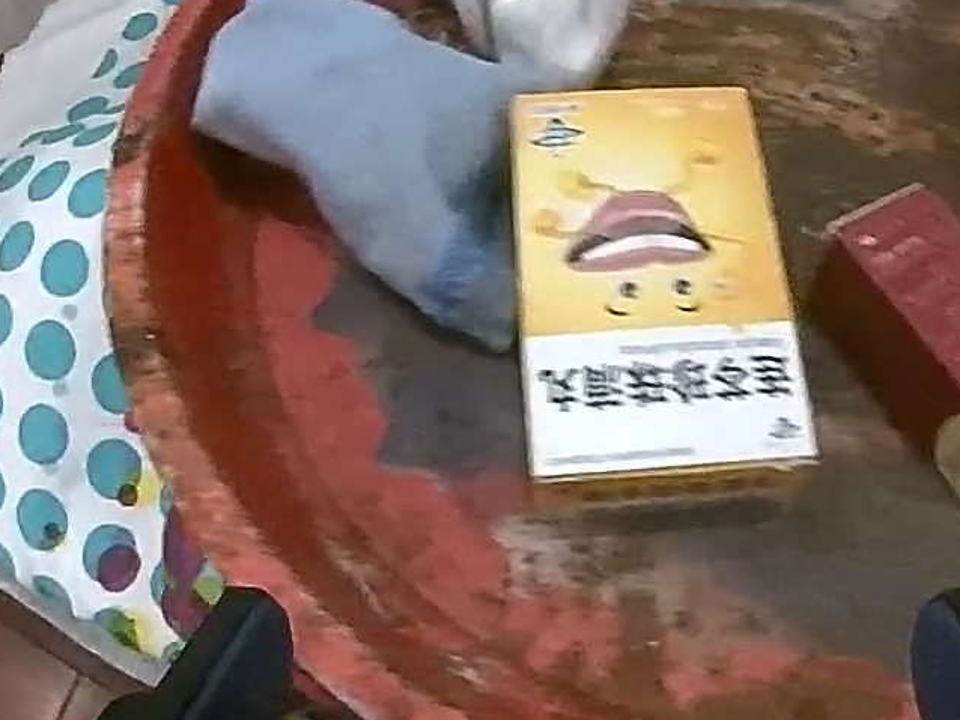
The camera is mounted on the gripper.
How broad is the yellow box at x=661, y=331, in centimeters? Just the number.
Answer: 5.1
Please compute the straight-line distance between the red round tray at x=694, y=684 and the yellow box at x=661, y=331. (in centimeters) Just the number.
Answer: 6.8
